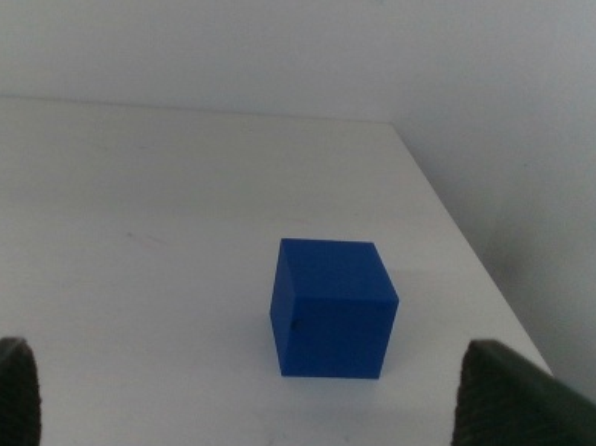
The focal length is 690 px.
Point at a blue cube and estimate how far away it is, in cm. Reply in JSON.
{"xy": [333, 306], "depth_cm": 32.1}
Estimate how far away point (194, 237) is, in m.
0.45
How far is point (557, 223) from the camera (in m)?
0.59
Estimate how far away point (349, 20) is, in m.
0.60
